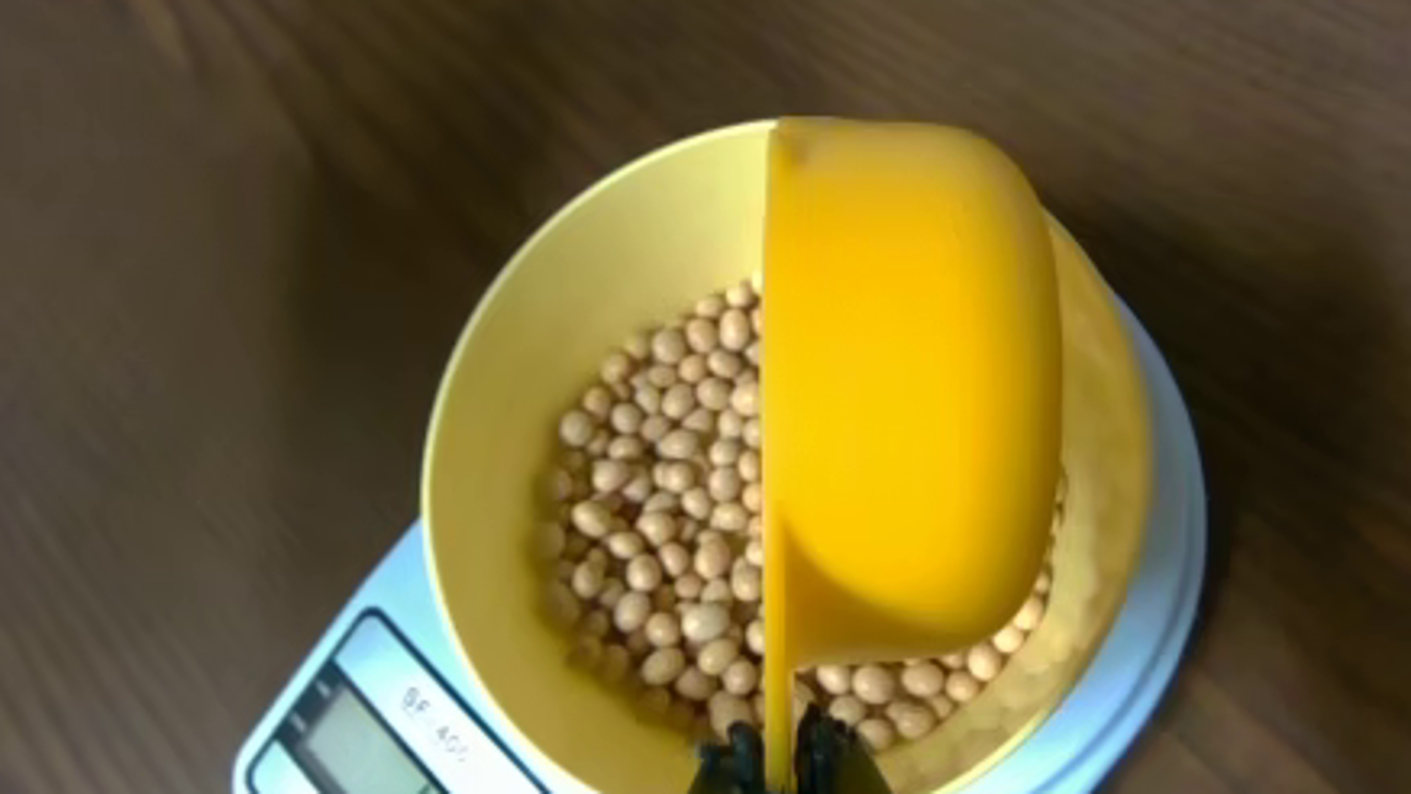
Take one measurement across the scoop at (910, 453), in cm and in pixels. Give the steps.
Physical size ≈ 2.8 cm
Opposite edges: (766, 453), (1057, 453)
Size in the image = 1057 - 766 = 291 px
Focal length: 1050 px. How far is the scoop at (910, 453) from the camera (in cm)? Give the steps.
Distance from the camera = focal length × physical size / size in the image = 1050 × 2.8 / 291 = 10.1 cm
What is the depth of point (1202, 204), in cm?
24.9
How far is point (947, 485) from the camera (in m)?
0.095
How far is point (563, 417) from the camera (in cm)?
20.5
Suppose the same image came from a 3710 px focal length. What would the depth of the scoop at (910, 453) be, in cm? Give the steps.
Distance from the camera = focal length × physical size / size in the image = 3710 × 2.8 / 291 = 35.7 cm
